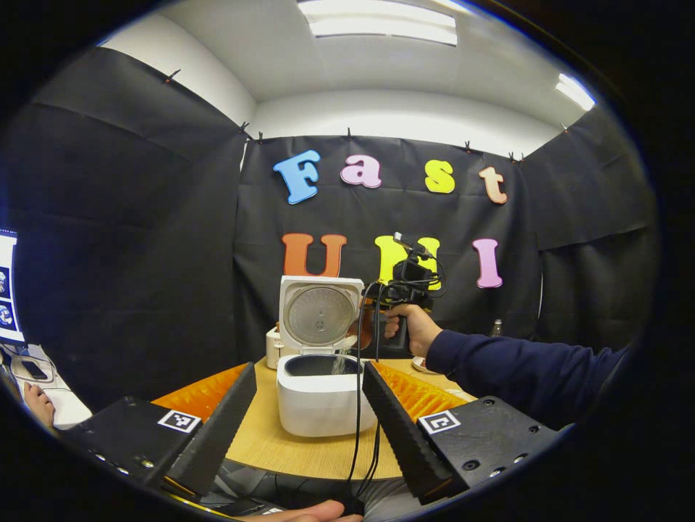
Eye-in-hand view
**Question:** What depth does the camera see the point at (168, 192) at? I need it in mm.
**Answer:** 648

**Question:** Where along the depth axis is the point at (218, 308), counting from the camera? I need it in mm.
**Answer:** 922

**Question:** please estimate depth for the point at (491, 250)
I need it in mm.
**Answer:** 1101

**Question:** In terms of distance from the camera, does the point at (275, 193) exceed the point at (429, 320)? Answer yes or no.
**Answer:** Yes

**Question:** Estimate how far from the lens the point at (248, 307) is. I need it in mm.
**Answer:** 1035

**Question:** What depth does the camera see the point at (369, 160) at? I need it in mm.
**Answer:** 1180

